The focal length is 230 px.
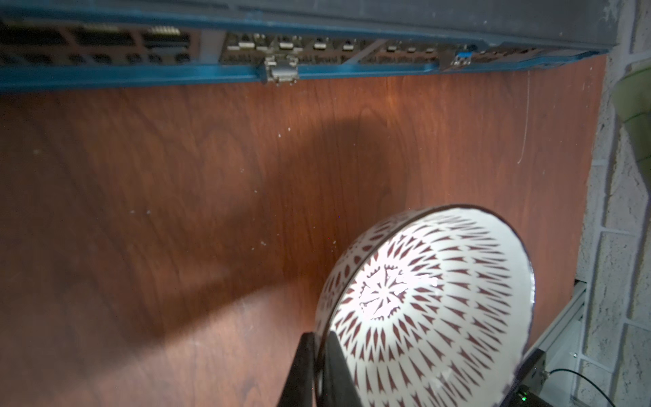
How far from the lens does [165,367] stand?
0.336 feet

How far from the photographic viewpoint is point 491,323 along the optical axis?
12.4cm

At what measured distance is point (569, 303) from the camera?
409 mm

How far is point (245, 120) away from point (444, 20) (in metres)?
0.09

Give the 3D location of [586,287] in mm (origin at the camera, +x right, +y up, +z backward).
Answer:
(514, -139, -440)

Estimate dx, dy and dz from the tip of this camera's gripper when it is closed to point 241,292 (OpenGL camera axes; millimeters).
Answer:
(-40, 12, -19)

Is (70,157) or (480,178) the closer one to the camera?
(70,157)

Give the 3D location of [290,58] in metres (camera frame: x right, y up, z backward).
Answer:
(-0.012, 0.055, -0.088)

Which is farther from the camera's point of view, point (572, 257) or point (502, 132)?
point (572, 257)

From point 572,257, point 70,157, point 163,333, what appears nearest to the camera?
point 70,157

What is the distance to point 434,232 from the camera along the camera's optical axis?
12.1cm

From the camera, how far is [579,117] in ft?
1.01

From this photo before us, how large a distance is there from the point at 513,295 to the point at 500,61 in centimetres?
14.4

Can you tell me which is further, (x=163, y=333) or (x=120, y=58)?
(x=163, y=333)

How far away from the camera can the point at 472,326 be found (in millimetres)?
128

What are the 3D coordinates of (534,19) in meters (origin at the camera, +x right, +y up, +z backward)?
(0.119, 0.099, -0.127)

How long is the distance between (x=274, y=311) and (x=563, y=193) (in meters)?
0.42

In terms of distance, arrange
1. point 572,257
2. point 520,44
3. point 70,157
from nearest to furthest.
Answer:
point 70,157 → point 520,44 → point 572,257

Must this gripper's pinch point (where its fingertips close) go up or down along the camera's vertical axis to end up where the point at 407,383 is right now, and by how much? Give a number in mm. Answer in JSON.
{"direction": "down", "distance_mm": 40}

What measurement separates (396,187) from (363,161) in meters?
0.03

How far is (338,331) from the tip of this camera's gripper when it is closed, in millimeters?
26

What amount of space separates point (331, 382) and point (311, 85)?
118 millimetres

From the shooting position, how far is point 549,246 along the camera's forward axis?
32.0 centimetres

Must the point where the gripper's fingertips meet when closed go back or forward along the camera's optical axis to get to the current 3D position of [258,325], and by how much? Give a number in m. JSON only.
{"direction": "forward", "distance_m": 0.026}

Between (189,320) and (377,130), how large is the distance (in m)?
0.14

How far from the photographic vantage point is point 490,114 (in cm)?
20.1

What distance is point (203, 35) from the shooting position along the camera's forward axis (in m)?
0.06
